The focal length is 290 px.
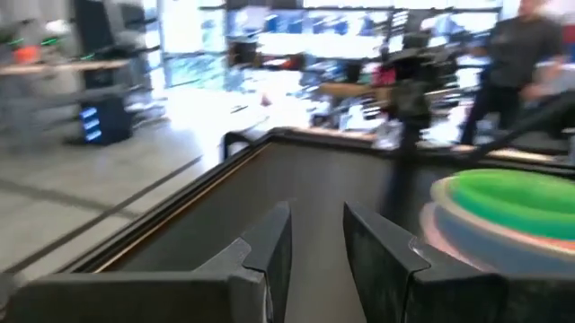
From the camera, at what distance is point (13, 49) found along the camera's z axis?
2.429 m

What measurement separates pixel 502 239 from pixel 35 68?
3.336 meters

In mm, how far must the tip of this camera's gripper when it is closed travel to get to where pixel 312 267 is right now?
253

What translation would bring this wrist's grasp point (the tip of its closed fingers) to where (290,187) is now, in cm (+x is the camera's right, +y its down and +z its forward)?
(-0.9, 2.4, 43.4)

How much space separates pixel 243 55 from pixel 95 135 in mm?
1927

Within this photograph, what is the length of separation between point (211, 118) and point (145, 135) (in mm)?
1000

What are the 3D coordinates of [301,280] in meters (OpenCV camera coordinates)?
(0.012, 0.127, 0.320)

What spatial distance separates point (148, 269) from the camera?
1.064ft

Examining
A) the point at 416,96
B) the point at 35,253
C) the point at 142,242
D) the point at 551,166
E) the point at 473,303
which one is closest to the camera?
the point at 473,303

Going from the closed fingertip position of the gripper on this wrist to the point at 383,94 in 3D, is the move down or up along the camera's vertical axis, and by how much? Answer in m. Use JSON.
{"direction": "up", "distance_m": 0.157}

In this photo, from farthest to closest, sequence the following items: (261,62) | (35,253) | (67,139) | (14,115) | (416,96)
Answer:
(261,62) → (67,139) → (14,115) → (35,253) → (416,96)

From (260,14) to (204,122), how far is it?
153.4cm

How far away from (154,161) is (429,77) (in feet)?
8.177

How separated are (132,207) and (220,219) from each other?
165.2 centimetres

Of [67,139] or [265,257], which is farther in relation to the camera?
[67,139]

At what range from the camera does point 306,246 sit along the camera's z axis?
14.87 inches

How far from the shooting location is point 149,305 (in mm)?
37

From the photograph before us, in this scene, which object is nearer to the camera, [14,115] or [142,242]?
[142,242]

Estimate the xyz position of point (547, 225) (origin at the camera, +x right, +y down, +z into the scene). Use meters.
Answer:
(0.199, 0.047, 0.222)

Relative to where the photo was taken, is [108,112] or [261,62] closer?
[108,112]

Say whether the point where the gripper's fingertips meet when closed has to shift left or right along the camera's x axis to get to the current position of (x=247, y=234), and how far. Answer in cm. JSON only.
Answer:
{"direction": "left", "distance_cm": 2.2}

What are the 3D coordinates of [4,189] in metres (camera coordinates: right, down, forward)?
(-1.960, 0.171, 1.973)

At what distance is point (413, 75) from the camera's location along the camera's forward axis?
21.83 inches

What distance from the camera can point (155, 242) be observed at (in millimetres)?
370

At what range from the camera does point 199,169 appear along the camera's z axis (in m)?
2.414

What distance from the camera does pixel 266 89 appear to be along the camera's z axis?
3.707 meters

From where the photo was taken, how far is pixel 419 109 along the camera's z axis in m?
0.536
